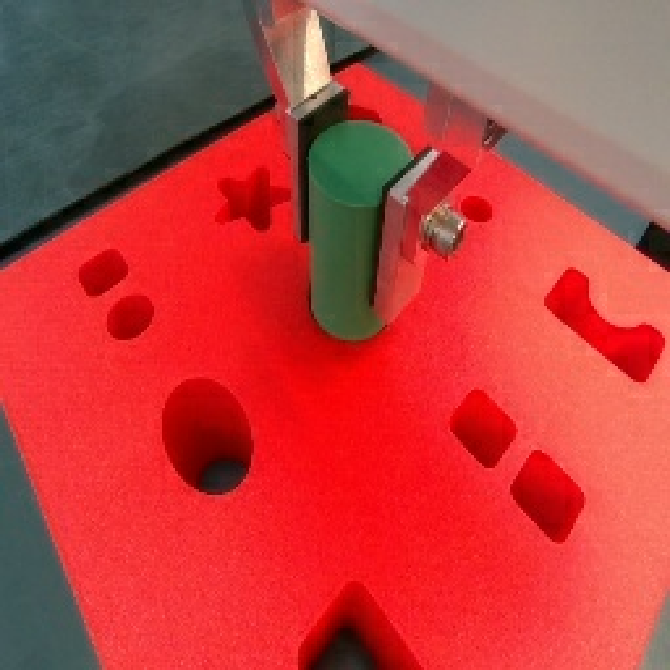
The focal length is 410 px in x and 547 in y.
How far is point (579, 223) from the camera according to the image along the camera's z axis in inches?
7.50

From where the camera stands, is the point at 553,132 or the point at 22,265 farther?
the point at 22,265

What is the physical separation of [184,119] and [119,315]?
16.8cm

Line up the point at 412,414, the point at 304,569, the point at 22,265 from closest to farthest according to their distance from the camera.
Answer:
the point at 304,569 < the point at 412,414 < the point at 22,265

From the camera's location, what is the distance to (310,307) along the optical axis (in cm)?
16.4

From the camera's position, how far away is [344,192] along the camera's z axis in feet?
0.393

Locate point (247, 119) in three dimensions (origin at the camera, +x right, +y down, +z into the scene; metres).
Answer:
(-0.061, -0.126, 0.314)

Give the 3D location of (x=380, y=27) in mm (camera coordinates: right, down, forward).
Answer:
(10, -45, 79)

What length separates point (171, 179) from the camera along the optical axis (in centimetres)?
20.1

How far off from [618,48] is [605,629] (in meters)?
0.110

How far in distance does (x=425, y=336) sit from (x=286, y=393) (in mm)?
56

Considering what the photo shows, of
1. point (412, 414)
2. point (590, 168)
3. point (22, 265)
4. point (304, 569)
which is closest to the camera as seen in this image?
point (590, 168)

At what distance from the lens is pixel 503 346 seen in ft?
0.511

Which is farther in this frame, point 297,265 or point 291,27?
point 297,265

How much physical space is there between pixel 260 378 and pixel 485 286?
0.097m

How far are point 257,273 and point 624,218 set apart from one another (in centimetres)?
25.3

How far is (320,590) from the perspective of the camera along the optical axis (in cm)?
11.5

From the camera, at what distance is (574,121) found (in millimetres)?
64

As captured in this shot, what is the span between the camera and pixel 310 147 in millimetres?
129

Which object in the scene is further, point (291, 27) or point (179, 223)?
point (179, 223)

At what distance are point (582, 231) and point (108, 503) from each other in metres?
0.210

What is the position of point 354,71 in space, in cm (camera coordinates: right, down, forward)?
(1.7, -12.5, 25.5)

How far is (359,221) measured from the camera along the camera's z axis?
12.0cm
